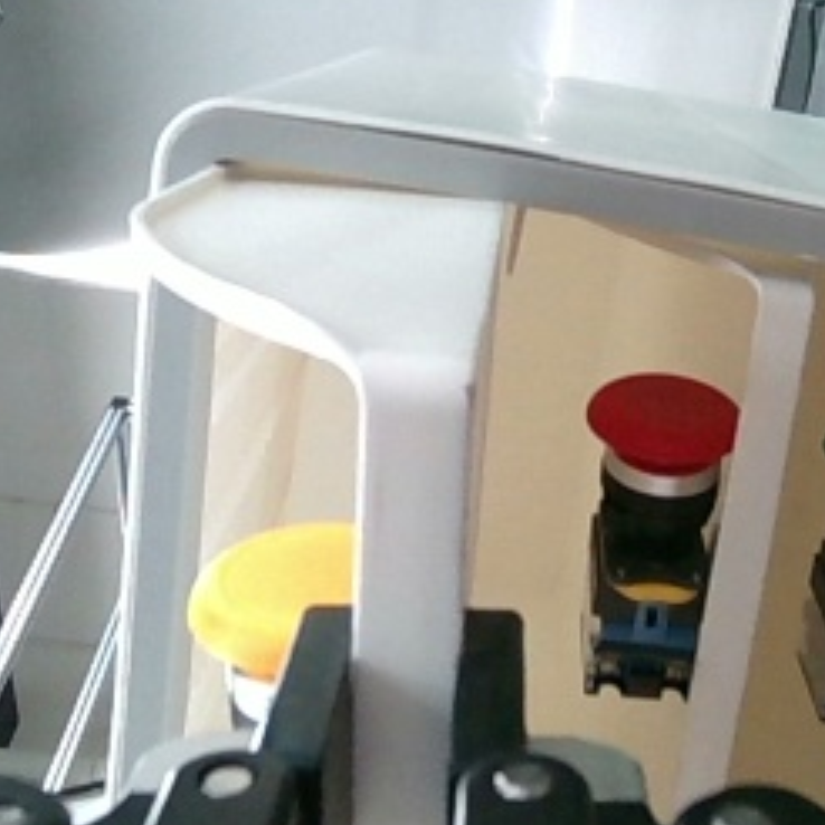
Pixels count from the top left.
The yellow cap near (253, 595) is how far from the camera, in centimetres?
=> 23.9 centimetres.
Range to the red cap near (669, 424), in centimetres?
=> 29.6 centimetres.
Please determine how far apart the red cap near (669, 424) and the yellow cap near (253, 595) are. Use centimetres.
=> 10.4 centimetres.
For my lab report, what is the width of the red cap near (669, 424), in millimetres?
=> 33 millimetres.
